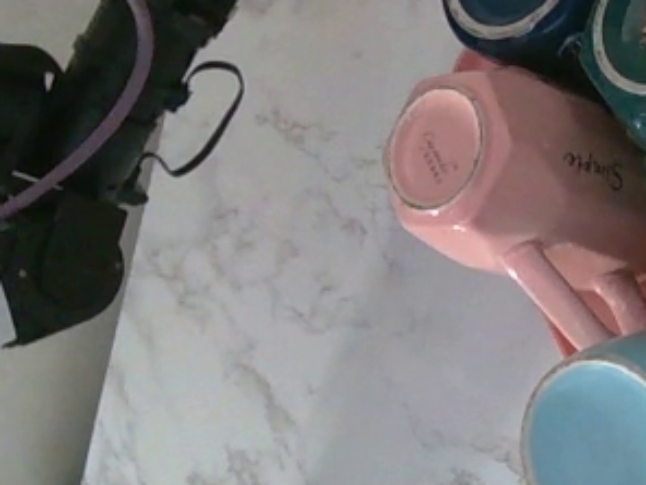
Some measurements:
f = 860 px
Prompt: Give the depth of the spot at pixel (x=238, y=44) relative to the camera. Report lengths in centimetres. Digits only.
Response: 65.4

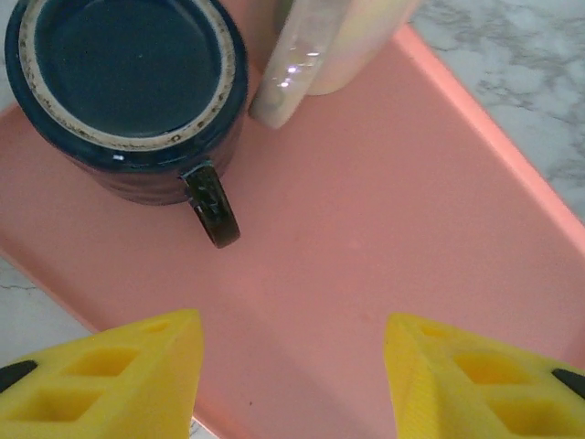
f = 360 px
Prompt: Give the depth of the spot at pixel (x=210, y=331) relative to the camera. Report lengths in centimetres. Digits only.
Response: 20.5

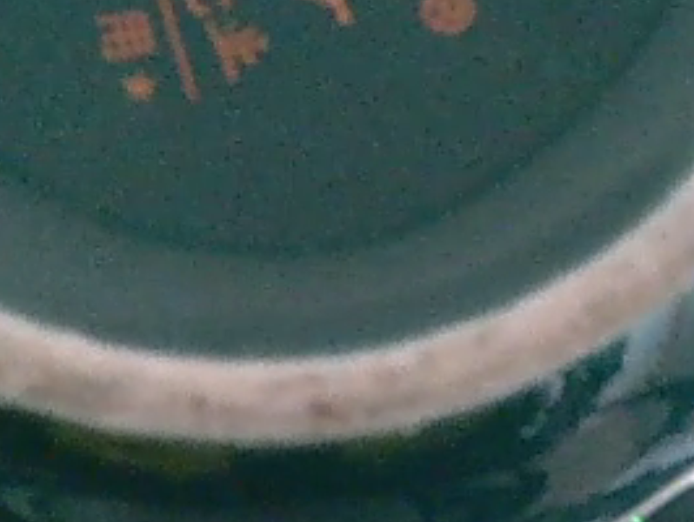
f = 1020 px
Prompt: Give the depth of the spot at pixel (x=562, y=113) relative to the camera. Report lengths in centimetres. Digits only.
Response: 5.9

